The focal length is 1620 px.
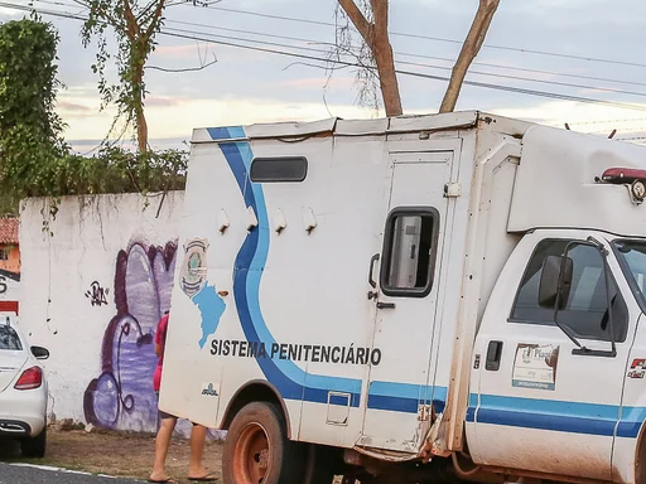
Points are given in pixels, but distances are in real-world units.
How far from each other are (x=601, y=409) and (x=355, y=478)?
328 centimetres

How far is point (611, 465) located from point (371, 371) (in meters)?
2.27

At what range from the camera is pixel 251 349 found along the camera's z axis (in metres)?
12.4

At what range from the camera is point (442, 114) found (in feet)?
36.0

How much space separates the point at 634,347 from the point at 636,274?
1.87ft

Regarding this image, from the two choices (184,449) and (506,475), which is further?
(184,449)

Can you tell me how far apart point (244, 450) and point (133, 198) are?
883cm

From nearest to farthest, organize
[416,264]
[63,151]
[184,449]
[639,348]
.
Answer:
[639,348] → [416,264] → [184,449] → [63,151]

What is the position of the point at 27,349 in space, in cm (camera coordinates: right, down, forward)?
(-324, 119, 1800)

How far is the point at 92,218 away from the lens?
21.6 meters

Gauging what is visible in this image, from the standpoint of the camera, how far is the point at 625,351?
373 inches

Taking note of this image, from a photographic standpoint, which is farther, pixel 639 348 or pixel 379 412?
pixel 379 412

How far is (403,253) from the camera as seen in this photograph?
11.2 metres

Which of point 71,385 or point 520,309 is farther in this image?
point 71,385

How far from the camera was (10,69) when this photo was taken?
76.1 ft

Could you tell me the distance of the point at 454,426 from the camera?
1052 centimetres

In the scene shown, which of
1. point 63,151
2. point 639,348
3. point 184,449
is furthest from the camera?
point 63,151

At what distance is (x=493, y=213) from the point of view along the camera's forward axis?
1066cm

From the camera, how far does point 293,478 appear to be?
11.9 metres

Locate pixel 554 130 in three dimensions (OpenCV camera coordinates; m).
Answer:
(1.52, -0.73, 10.56)

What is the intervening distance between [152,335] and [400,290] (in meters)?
9.62

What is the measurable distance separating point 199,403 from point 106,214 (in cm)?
875

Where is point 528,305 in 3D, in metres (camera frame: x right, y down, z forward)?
(1.31, 0.41, 10.29)
